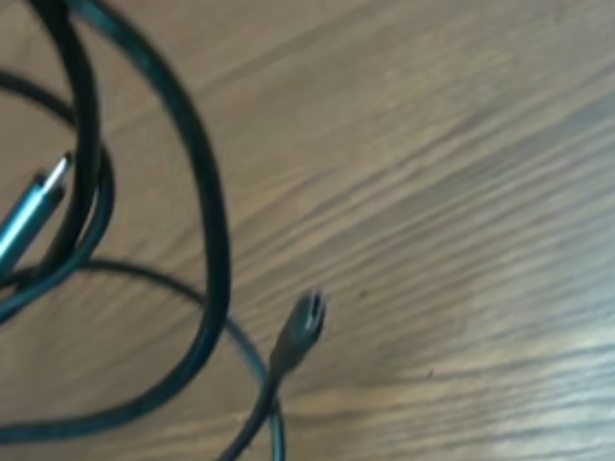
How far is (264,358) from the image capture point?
1.265 feet

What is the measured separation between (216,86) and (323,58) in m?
0.078

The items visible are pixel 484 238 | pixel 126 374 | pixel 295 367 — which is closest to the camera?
pixel 484 238

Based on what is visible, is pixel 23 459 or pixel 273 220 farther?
pixel 23 459

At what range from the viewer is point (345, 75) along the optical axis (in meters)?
0.410

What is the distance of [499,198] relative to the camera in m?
0.339

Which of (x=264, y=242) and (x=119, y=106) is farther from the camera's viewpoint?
(x=119, y=106)

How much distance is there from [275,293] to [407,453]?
0.115 metres

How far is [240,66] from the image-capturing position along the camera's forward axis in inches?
17.92

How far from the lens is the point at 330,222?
15.25 inches

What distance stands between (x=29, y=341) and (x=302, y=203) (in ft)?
0.728

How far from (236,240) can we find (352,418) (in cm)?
12.9

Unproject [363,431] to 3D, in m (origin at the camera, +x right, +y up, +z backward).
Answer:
(0.028, -0.099, -0.343)

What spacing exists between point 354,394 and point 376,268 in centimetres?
6.4

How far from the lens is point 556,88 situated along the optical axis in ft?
1.113

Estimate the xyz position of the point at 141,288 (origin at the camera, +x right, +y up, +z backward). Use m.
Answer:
(-0.101, -0.037, -0.448)

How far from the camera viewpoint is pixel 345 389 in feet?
1.164

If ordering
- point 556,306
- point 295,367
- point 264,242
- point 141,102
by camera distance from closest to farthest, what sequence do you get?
point 556,306, point 295,367, point 264,242, point 141,102

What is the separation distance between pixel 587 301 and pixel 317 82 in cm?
20.2

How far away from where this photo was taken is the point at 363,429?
343 millimetres

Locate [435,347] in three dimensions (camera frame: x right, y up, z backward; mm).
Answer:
(62, -57, -335)

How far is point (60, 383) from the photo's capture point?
46.4cm

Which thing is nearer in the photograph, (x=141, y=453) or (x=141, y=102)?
(x=141, y=453)
